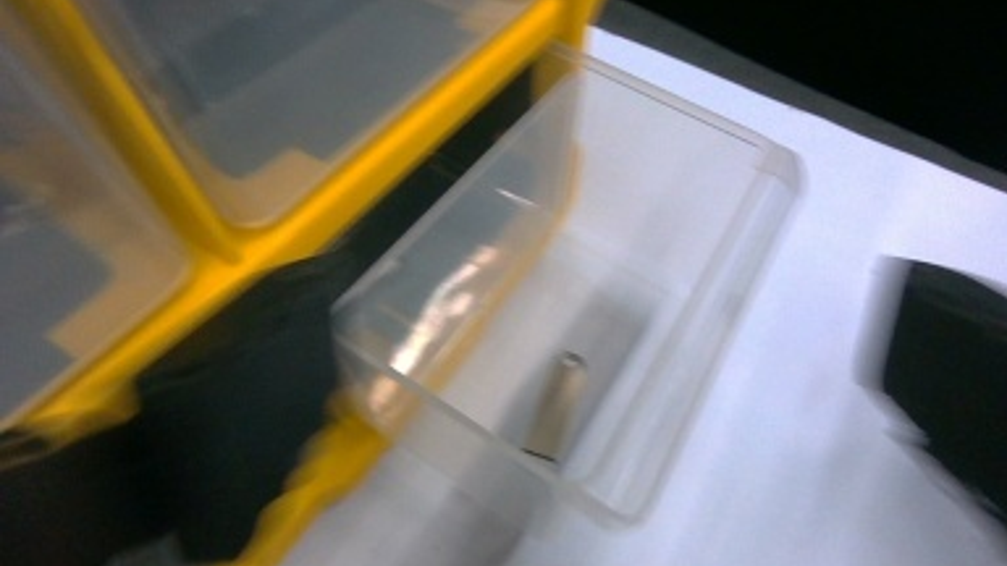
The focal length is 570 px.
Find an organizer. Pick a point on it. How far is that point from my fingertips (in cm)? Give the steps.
Where the fingertips would meet: at (604, 297), depth ≈ 11.4 cm
Organizer: at (531, 328), depth ≈ 24.3 cm
Forward = object depth - fingertip depth = 24.3 - 11.4 = 12.9 cm
Right of the fingertips ≈ -2.0 cm
Down from the fingertips ≈ 2.2 cm
Total distance = sqrt(forward^2 + right^2 + down^2) = sqrt(12.9^2 + (-2.0)^2 + 2.2^2) = 13.2 cm
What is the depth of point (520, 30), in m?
0.165
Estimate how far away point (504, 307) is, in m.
0.248
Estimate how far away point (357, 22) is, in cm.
11.8
